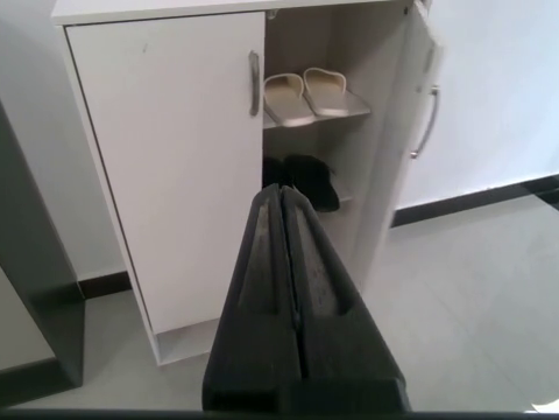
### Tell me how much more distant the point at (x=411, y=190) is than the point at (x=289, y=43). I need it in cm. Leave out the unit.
46.4

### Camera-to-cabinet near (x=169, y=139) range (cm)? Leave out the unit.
52.8

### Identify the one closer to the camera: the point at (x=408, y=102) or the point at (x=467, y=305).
point at (x=408, y=102)

